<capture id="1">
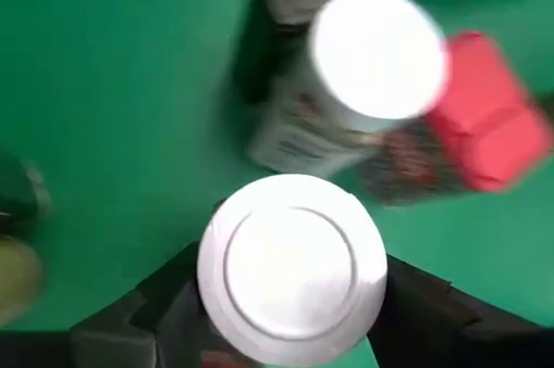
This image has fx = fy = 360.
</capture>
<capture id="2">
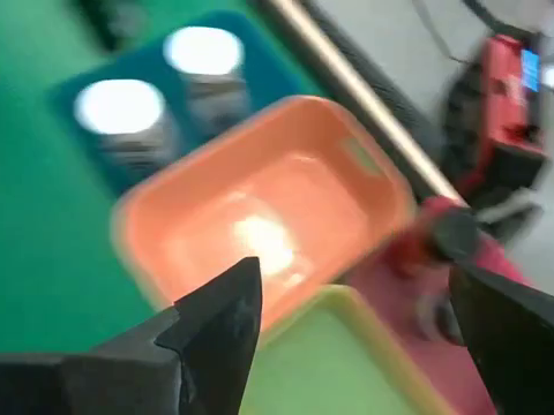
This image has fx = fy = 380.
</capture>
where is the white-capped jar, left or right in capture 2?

Left.

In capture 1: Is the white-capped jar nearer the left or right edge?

Right.

